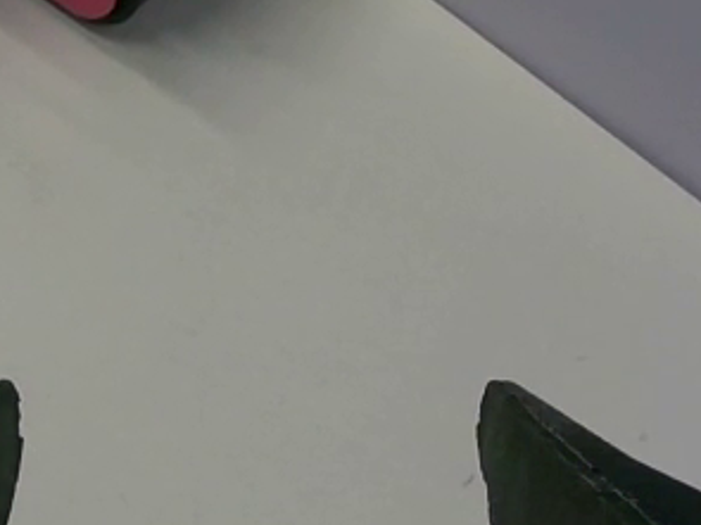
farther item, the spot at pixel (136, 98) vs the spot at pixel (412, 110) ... The spot at pixel (412, 110)
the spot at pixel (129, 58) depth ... 51.5 centimeters
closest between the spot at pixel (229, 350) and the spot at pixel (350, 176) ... The spot at pixel (229, 350)
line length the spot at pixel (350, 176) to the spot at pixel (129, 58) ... 14.0 centimeters
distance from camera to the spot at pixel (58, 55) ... 49.5 centimeters
